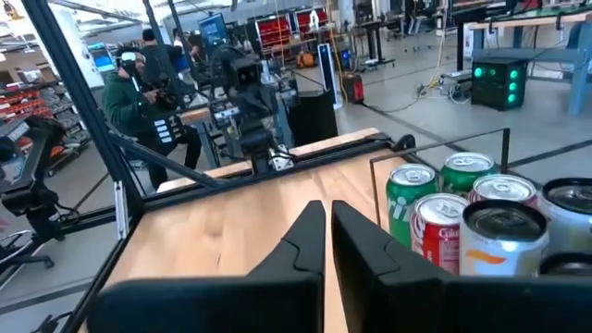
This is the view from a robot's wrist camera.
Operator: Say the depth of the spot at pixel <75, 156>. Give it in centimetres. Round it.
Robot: 501
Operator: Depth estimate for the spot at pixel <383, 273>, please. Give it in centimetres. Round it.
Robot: 6
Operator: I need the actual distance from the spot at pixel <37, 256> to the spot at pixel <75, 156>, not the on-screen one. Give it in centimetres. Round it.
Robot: 305
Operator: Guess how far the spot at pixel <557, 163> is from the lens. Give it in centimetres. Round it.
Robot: 230
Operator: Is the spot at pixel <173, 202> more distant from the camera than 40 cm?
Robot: Yes
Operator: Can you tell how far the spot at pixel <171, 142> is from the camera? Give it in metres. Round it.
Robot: 2.22
